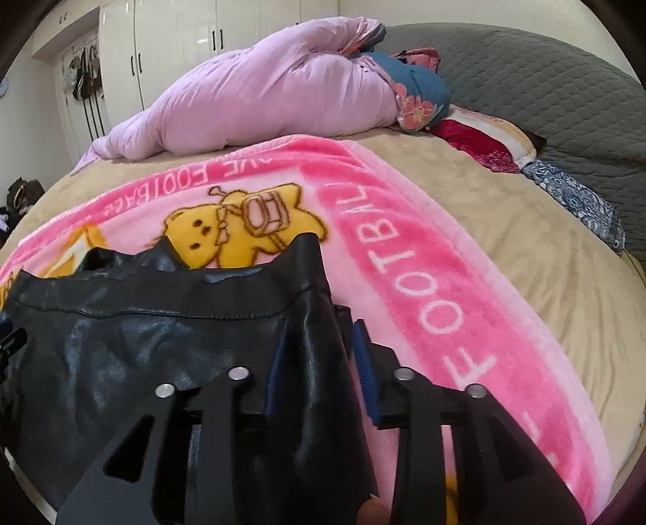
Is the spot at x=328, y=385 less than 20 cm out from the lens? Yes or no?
Yes.

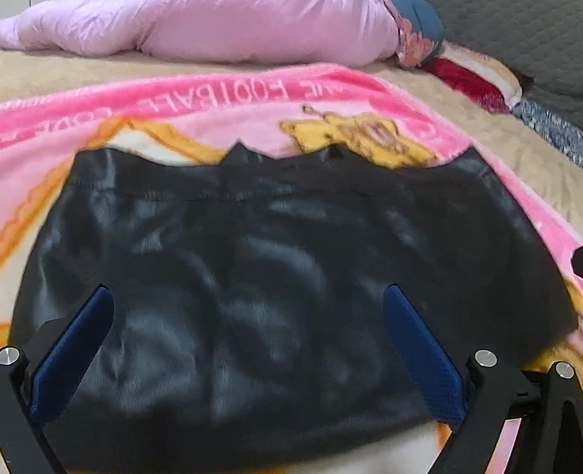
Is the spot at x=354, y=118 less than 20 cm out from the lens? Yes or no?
No.

